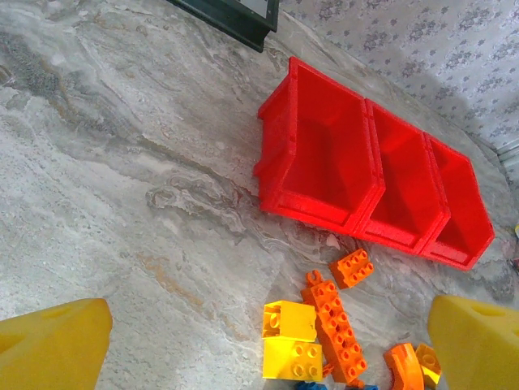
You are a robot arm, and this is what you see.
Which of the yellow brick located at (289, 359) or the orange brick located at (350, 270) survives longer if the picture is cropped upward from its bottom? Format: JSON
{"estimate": "the orange brick"}
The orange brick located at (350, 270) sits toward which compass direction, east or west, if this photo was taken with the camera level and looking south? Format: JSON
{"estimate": "west"}
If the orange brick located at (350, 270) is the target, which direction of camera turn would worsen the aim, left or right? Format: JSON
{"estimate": "left"}
